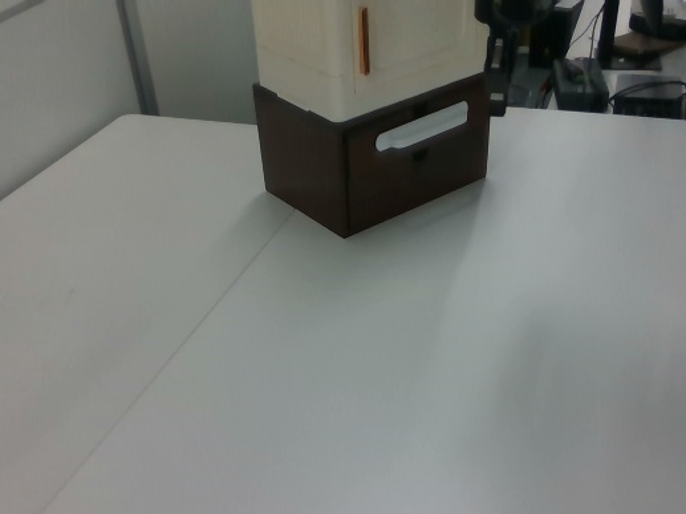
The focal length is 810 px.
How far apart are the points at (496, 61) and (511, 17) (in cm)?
5.2
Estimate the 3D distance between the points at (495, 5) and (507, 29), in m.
0.032
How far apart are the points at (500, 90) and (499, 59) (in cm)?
6.8
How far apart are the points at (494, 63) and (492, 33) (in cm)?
3.5
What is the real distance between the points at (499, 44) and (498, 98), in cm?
8.5
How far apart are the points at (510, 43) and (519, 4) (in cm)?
5.2
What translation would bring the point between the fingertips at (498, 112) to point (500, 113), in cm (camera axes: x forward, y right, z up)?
-1.3, 0.1, -0.5
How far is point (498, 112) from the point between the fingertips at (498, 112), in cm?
1.5
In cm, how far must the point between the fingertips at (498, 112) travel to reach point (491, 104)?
1.8
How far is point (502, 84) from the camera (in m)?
1.010
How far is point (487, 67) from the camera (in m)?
0.981
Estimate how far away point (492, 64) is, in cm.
97.9
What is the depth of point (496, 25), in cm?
97.1
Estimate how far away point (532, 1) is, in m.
0.962
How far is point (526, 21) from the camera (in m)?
0.970
